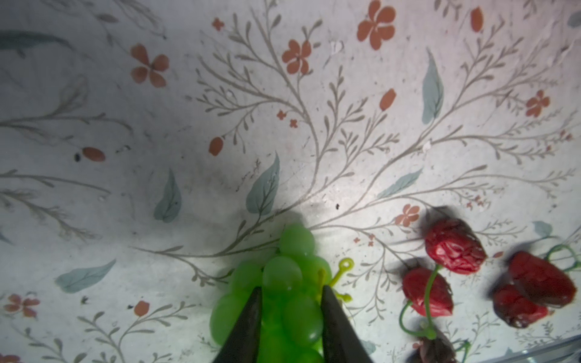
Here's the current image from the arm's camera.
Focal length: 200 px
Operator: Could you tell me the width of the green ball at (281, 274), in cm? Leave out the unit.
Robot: 1.7
